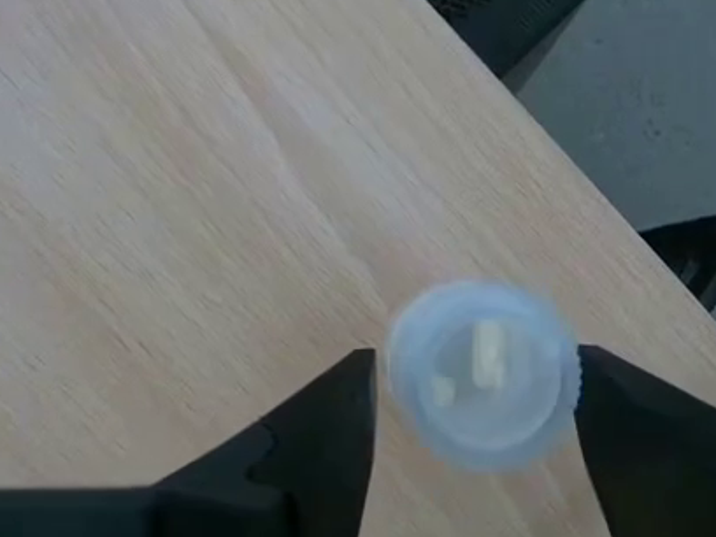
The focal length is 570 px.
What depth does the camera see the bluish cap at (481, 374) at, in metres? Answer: About 0.093 m.
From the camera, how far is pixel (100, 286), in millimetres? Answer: About 158 mm.
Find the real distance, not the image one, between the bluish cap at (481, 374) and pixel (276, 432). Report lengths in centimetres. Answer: About 3.7 cm.
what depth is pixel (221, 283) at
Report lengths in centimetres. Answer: About 15.6 cm.
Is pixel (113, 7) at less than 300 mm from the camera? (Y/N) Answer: Y.
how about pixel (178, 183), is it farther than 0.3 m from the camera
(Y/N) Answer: N.
